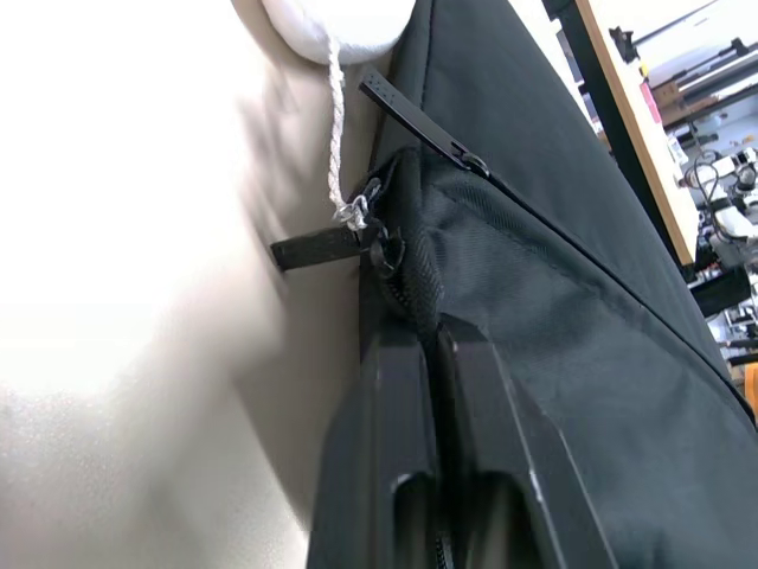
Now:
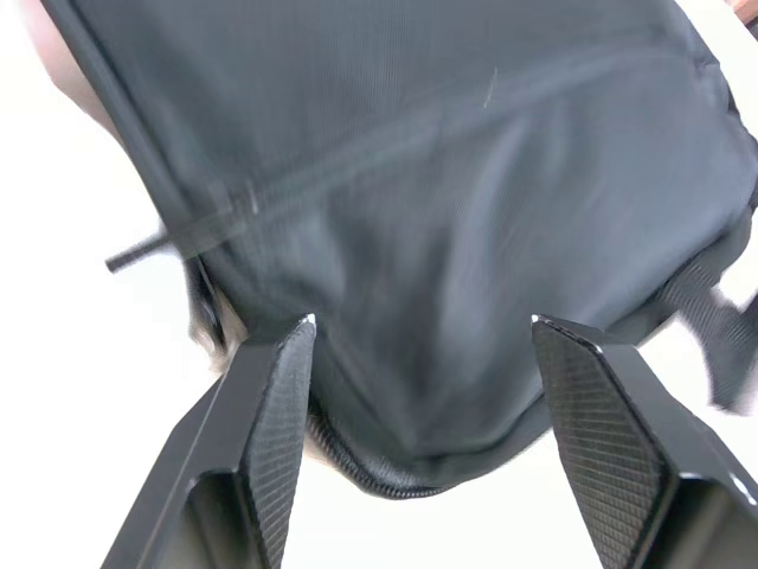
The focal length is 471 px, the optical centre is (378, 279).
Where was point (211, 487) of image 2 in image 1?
on the gripper
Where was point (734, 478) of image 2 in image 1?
on the gripper
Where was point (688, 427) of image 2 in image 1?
on the gripper
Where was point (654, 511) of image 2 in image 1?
on the gripper
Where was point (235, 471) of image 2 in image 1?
on the gripper
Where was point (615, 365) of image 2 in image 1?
on the gripper
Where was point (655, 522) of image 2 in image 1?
on the gripper
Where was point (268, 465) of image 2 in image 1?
on the gripper
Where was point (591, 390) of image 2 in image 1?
on the gripper
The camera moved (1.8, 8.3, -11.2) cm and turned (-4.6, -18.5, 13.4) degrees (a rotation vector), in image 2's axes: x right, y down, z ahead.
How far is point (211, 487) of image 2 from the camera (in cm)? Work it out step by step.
Match in image 1: it moves with the camera, so can't triangulate
Depth by eye ≈ 5.8 cm
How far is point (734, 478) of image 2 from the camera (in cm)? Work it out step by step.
Match in image 1: it moves with the camera, so can't triangulate
Depth by eye ≈ 5.7 cm
